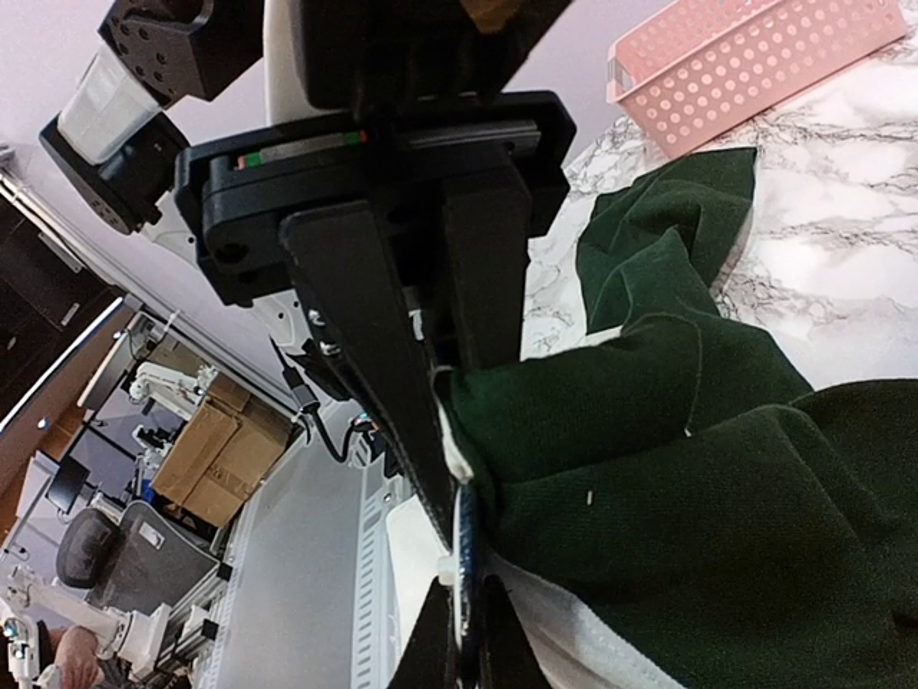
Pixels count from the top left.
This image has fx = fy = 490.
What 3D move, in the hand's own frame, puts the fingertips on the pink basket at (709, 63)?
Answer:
Right by 20.3 centimeters; up by 16.0 centimeters; forward by 32.3 centimeters.
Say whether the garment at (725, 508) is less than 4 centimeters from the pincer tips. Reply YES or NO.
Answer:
NO.
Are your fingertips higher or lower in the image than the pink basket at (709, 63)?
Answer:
Lower.
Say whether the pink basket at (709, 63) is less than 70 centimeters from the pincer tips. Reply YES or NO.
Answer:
YES.
